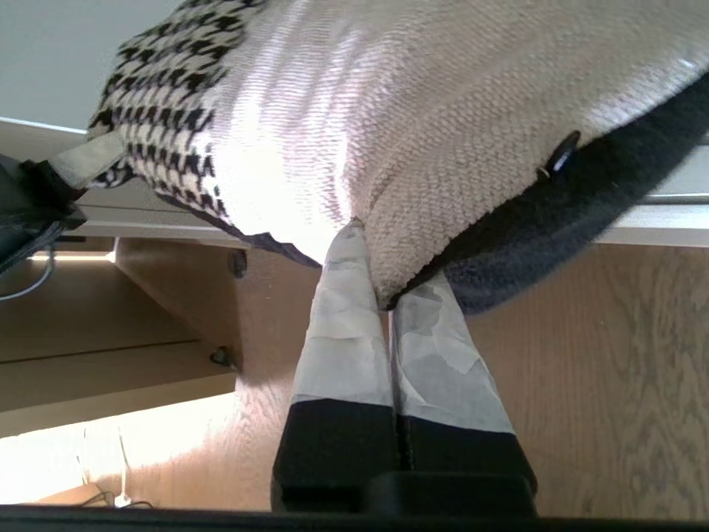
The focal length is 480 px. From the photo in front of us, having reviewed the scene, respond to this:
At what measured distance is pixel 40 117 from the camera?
517 millimetres

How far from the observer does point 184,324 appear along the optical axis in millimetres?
1050

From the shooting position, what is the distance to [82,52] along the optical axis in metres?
0.53

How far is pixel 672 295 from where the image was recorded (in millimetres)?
408

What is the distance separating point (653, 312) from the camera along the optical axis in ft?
1.37

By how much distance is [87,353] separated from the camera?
0.83m

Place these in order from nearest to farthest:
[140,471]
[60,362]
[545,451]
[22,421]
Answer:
1. [545,451]
2. [22,421]
3. [60,362]
4. [140,471]

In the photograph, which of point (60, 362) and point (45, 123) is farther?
point (60, 362)

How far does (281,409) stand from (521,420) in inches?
17.43

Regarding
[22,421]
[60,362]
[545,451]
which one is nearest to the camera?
[545,451]

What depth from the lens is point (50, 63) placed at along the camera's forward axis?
20.24 inches

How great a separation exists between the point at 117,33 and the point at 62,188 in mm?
319

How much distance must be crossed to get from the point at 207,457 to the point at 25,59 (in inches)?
31.89

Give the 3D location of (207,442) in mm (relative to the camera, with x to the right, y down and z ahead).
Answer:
(-313, 378, 1001)

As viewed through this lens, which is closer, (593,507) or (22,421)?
(593,507)

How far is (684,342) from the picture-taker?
1.320 ft

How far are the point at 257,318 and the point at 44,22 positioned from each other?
1.744 ft

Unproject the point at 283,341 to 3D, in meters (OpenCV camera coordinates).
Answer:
(-0.121, 0.128, 0.803)

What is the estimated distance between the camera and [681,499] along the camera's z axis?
1.331 feet

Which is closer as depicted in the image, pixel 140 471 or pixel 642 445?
pixel 642 445

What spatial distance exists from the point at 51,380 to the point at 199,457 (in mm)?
407

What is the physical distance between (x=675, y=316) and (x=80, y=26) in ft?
2.21

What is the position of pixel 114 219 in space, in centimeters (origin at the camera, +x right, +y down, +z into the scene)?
(-30.4, -5.8, 58.9)
